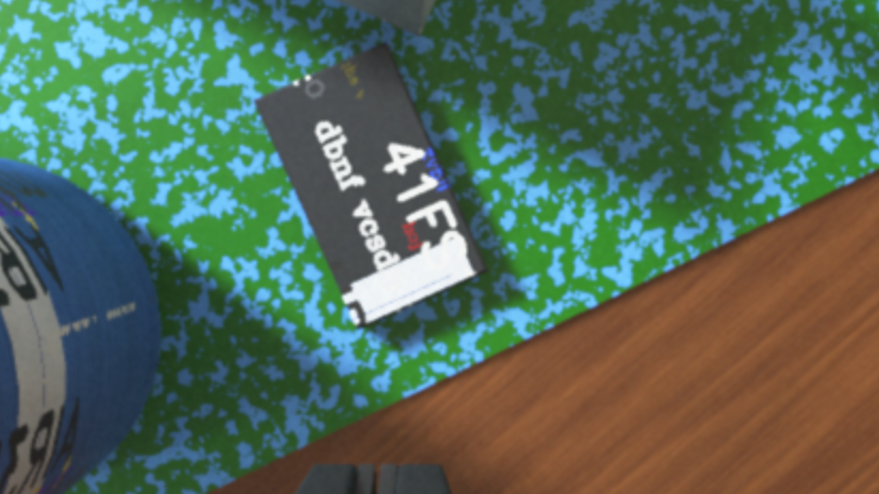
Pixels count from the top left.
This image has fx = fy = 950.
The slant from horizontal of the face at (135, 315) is 90 degrees.
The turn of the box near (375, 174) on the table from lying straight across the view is 66 degrees.
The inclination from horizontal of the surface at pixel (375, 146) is 0 degrees.
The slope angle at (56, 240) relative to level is 90 degrees.
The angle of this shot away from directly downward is 3 degrees.
